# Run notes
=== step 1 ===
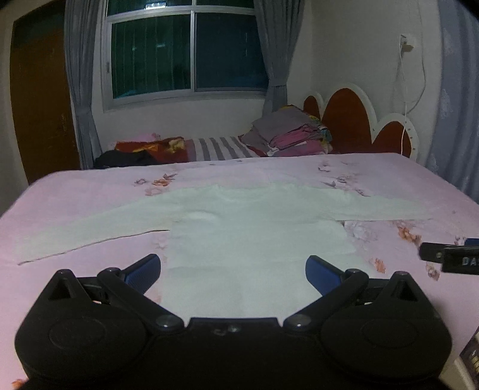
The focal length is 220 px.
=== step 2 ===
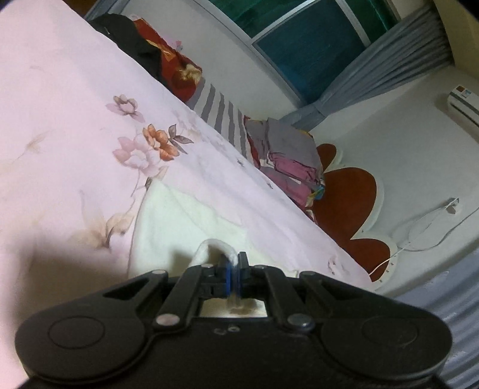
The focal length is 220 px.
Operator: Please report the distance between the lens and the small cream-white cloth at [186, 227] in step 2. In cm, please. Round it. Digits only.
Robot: 23
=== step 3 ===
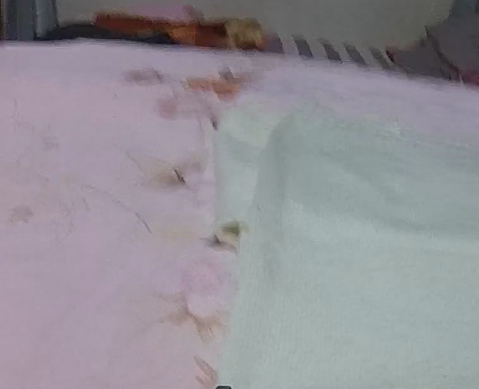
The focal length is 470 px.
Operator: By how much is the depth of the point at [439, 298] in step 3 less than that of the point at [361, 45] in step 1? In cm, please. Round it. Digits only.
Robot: 98
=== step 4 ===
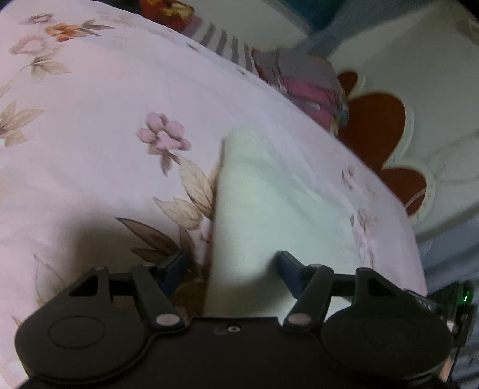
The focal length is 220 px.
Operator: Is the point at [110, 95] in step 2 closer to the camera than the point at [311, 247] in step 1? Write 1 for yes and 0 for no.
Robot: 1
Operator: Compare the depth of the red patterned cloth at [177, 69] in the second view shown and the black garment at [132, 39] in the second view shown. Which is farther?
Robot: red patterned cloth
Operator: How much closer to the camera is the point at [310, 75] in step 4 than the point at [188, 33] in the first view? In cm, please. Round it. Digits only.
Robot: 44
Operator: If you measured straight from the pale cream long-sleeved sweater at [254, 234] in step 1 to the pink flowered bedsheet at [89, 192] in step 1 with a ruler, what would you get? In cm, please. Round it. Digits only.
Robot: 49
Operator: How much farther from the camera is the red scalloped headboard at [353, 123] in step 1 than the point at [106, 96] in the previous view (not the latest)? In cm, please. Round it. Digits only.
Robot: 105
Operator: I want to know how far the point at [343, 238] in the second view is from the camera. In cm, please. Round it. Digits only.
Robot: 137
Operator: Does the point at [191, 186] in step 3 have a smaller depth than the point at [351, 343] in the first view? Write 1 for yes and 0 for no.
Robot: 0
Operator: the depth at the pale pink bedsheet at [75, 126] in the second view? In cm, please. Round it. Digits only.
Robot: 16
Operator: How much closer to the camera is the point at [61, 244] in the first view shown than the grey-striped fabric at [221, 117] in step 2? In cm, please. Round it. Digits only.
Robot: 98
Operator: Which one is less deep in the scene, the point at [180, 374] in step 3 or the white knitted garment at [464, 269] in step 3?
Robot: point at [180, 374] in step 3
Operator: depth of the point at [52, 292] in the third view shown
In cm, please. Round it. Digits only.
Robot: 20
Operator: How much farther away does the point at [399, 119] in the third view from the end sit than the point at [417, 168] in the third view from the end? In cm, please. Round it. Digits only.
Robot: 29
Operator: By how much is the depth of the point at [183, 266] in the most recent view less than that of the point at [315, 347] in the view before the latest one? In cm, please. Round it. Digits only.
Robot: 5
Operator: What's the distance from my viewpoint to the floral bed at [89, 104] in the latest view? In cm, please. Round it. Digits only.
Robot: 14
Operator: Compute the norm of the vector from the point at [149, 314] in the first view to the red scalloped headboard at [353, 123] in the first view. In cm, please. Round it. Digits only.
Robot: 178
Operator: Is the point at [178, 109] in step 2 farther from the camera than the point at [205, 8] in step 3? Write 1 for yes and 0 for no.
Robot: 0
